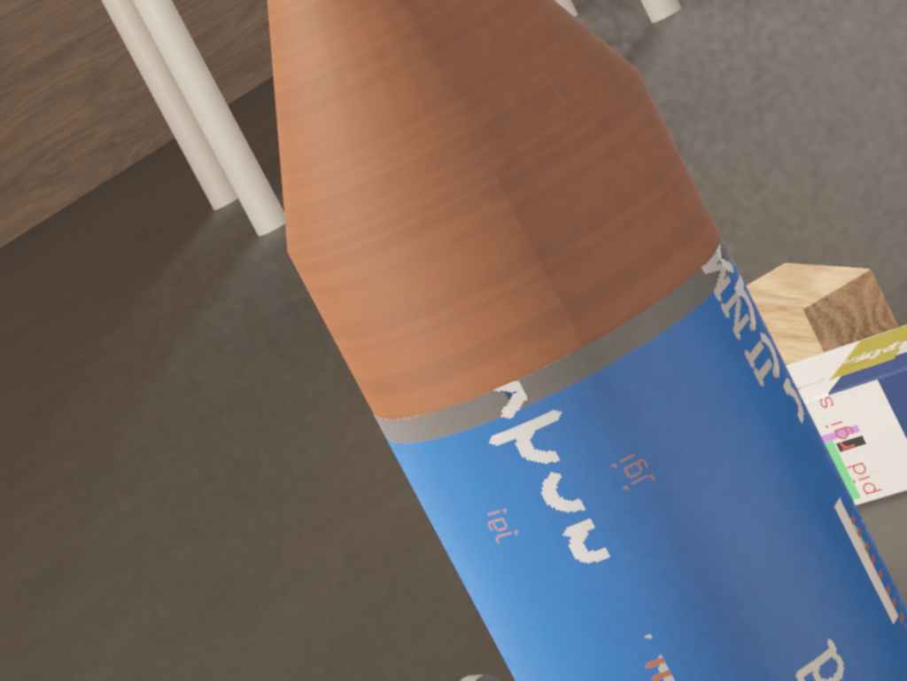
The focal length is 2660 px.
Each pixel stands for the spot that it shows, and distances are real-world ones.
how far apart the spot at (330, 450) and the spot at (796, 550)
Use a full sentence.
Answer: In the real scene, the spot at (330, 450) and the spot at (796, 550) are separated by 78.7 centimetres, point to point.
Do you think the spot at (330, 450) or the spot at (598, 508) is closer to the camera? Use a full sentence.
Answer: Checking the spot at (330, 450) against the spot at (598, 508), the one with less depth is the spot at (598, 508).
Say how much deeper the spot at (895, 290) sits than the spot at (619, 428). Use a full sentence.
Answer: With the spot at (619, 428) set to zero depth, the spot at (895, 290) sits at 55.3 centimetres.
Please tell me the depth of the spot at (796, 550) as seen from the camera. Tell me briefly.
Answer: The spot at (796, 550) sits 49.8 centimetres from the camera.
